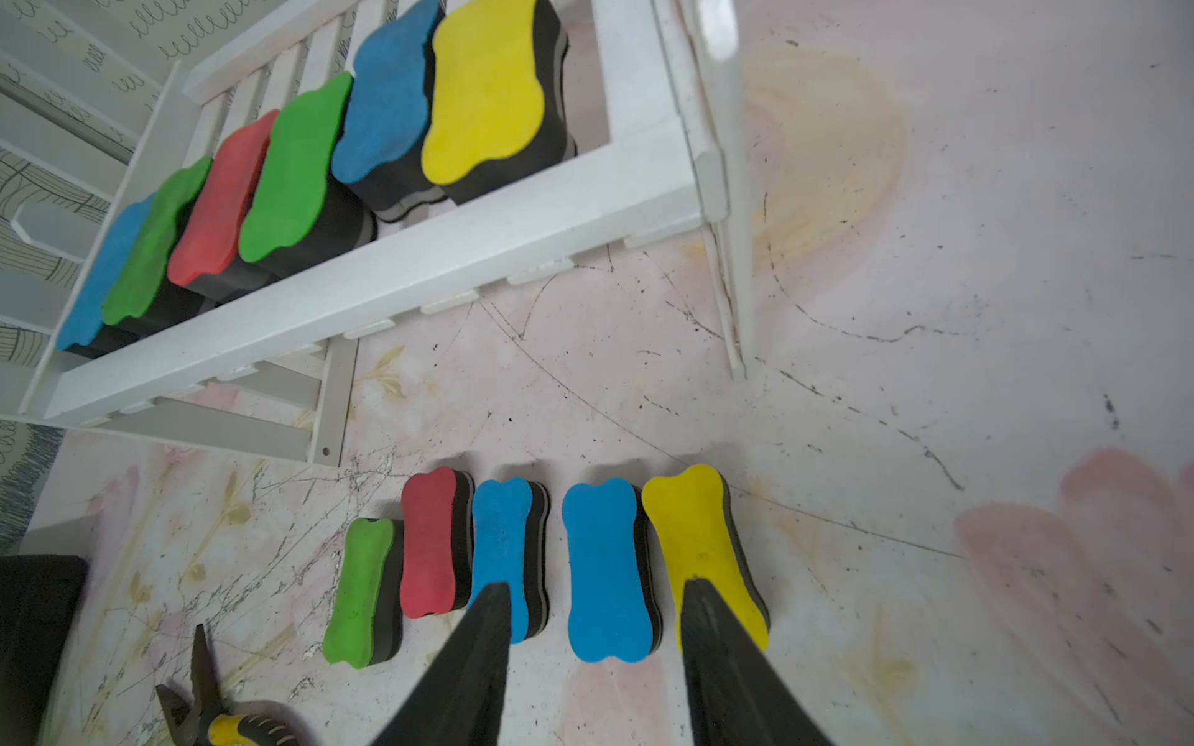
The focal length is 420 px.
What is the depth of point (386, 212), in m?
0.14
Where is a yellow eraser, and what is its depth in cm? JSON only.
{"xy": [686, 503], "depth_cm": 18.5}
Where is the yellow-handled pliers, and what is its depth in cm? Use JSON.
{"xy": [201, 723], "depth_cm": 25.7}
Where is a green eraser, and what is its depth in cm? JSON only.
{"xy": [362, 638], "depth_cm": 22.6}
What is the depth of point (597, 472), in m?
0.23
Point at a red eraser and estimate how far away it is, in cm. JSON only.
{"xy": [437, 495], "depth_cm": 24.0}
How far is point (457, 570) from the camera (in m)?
0.22
